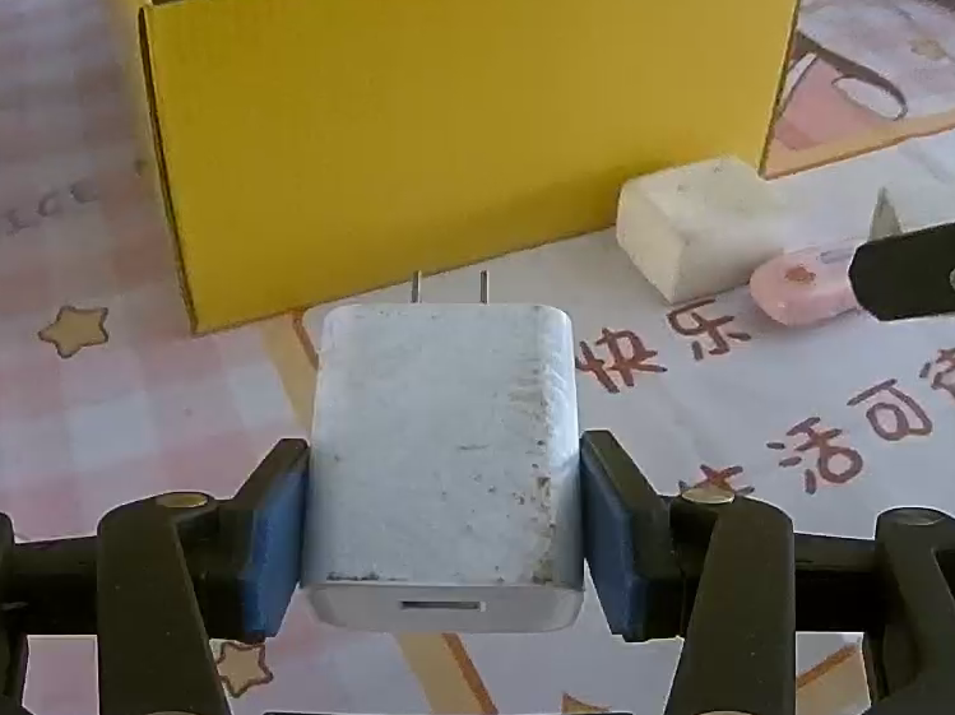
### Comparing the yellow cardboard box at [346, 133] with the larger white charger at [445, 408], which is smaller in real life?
larger white charger

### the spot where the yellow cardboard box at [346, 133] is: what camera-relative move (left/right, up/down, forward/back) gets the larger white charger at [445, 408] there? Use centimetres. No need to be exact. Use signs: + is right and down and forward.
[-3, -6, 15]

